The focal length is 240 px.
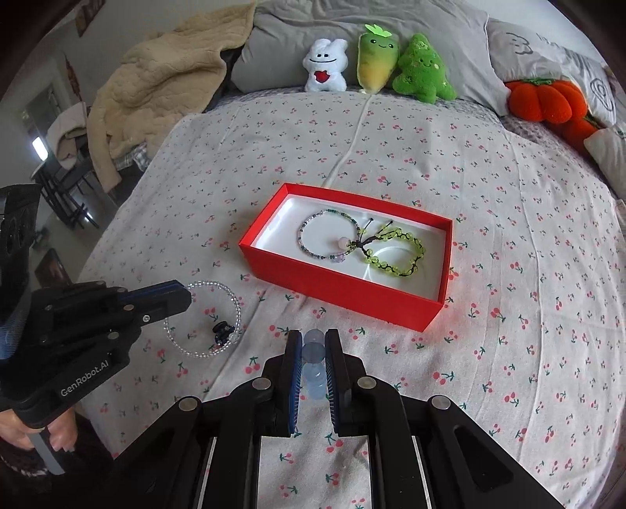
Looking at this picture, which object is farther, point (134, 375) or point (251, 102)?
point (251, 102)

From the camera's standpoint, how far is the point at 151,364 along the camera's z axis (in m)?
0.21

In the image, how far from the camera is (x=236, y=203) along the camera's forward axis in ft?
1.05

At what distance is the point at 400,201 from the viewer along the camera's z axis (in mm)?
275

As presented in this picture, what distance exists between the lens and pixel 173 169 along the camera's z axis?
47.4 cm

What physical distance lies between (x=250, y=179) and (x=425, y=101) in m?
0.48

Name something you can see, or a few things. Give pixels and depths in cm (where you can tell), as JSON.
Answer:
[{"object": "beige blanket", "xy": [156, 86]}, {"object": "pale blue bead bracelet", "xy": [315, 364]}, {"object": "multicolour bead bracelet", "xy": [313, 223]}, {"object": "orange pumpkin cushion", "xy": [548, 101]}, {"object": "yellow-green bead bracelet", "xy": [403, 254]}, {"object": "red box", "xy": [332, 286], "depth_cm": 19.6}]

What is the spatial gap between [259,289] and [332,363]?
0.17 meters

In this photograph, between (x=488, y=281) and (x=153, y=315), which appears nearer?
(x=153, y=315)

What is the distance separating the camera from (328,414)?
0.568 feet

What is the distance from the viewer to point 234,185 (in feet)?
1.15

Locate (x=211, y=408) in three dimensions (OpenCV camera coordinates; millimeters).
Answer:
(-34, 44, 67)

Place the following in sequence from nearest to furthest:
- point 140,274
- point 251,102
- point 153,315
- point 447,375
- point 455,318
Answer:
1. point 153,315
2. point 447,375
3. point 455,318
4. point 140,274
5. point 251,102

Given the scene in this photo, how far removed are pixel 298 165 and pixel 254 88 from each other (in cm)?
59.2

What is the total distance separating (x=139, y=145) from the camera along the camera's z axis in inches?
25.03

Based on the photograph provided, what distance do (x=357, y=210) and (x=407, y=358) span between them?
14.7 cm

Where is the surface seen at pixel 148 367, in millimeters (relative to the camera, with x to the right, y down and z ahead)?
(-181, 101, 204)

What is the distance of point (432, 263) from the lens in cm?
19.1
